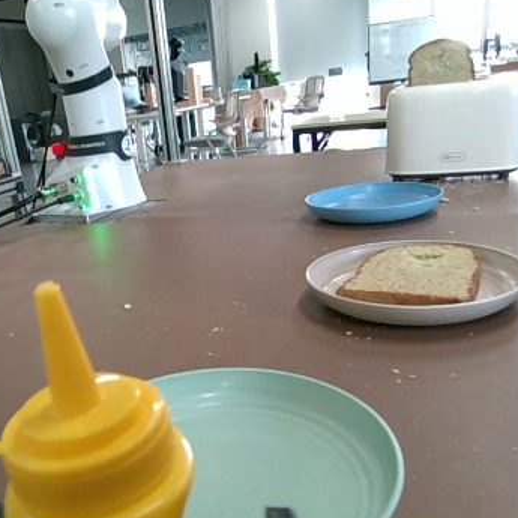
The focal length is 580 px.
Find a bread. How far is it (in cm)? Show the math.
Position in the image: (437, 274)
Opposite edges: (356, 274), (479, 274)
Size in the image = 479 - 356 = 123 px
Real size ≈ 10.8 cm
Distance = focal length · real size / size in the image = 580 · 10.8 / 123 = 50.9 cm
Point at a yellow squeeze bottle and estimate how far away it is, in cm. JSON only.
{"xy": [98, 458], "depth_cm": 11.6}
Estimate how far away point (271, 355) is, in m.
0.475
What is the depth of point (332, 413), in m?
0.352
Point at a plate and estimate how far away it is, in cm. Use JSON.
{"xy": [505, 274], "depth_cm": 53.8}
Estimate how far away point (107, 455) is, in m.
0.116
